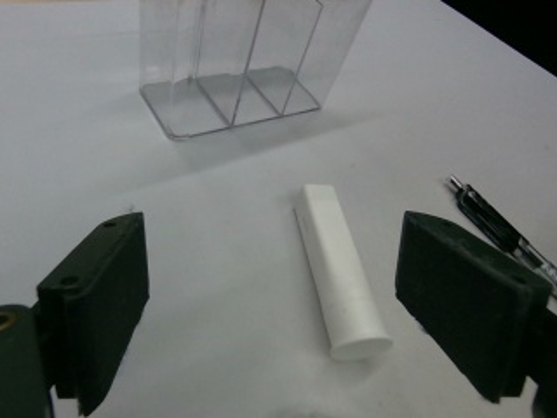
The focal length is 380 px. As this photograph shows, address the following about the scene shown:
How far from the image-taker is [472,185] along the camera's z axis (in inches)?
11.28

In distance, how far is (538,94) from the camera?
1.391 ft

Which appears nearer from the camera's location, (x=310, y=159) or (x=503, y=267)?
(x=503, y=267)

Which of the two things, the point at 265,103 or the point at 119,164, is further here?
the point at 265,103

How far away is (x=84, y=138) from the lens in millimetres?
210

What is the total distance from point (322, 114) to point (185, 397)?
22.0 cm

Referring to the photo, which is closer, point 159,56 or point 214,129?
point 159,56

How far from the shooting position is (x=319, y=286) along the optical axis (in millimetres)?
181

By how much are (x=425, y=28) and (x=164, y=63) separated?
0.376 m

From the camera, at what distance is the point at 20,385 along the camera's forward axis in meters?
0.047

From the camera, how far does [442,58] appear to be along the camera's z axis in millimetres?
419

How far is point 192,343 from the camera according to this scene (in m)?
0.157

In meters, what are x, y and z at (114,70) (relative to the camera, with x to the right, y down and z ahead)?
(-0.116, -0.098, 0.257)

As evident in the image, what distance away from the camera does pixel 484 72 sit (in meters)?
0.425

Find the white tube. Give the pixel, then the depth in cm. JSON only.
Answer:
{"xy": [340, 270], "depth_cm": 17.6}

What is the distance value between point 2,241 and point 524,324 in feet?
0.620

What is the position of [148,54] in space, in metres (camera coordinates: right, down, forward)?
(-0.077, -0.092, 0.218)

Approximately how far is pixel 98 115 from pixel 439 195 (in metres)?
0.230
